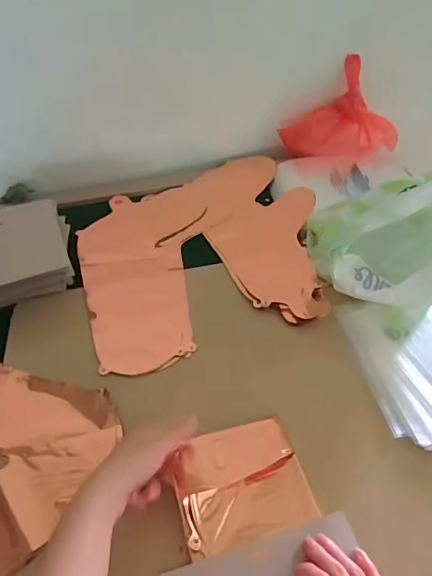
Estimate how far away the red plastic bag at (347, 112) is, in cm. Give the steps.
Edges: (283, 146), (366, 104)
Real span: about 18.8 cm
Apparent span = sqrt((366 - 283)^2 + (146 - 104)^2) = 93 px
Focal length: about 430 px
Depth = focal length * real span / apparent span = 430 * 18.8 / 93 = 86.9 cm
